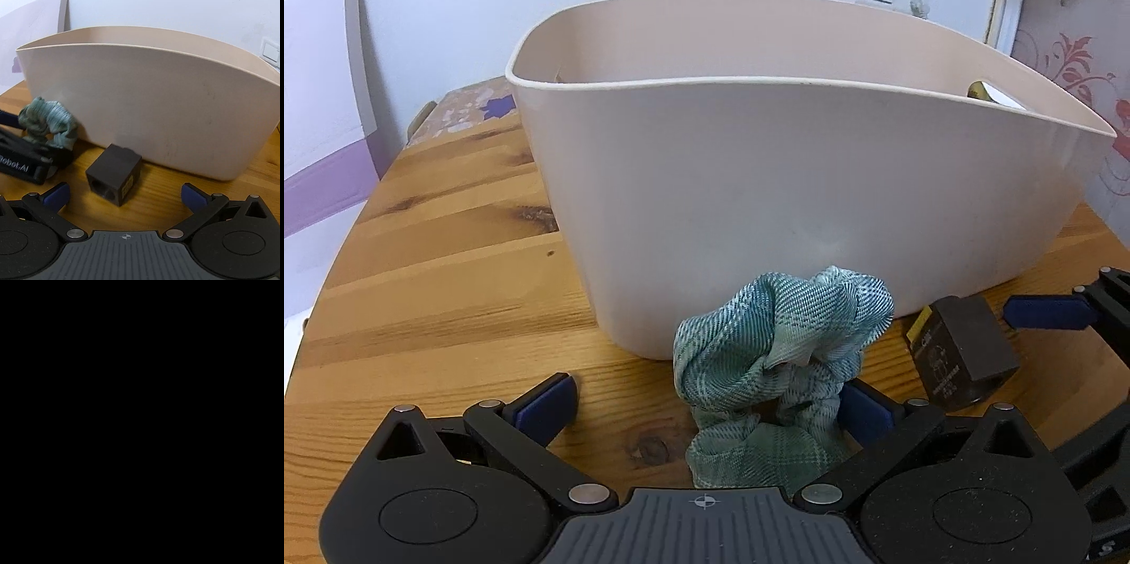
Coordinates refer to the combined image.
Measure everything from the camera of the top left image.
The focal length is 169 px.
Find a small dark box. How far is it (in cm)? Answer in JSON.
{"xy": [115, 176], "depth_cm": 13.2}
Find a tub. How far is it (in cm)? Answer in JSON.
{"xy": [161, 113], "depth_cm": 12.3}
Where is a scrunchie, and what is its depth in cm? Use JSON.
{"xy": [49, 122], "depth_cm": 15.4}
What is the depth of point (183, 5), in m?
0.408
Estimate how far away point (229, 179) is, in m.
0.155
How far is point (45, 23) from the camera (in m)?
0.532
